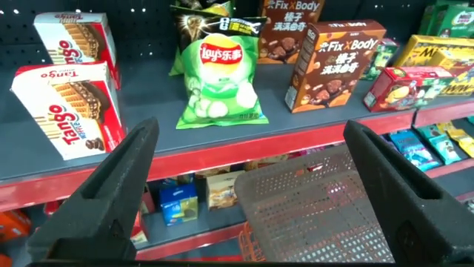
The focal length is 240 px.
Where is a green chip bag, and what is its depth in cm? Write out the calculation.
Pixel: (218, 38)
Endpoints: (218, 16), (223, 125)
Apparent size = √((223 − 218)² + (125 − 16)²) = 109 px
Real size ≈ 19.5 cm
Depth = focal length × real size ÷ apparent size = 240 × 19.5 ÷ 109 = 42.9 cm
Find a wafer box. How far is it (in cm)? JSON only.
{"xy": [67, 93], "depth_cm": 29.5}
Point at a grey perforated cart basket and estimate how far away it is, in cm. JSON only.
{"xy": [308, 211], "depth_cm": 53.0}
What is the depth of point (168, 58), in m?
0.604
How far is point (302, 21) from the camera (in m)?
0.554
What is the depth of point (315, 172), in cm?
55.9
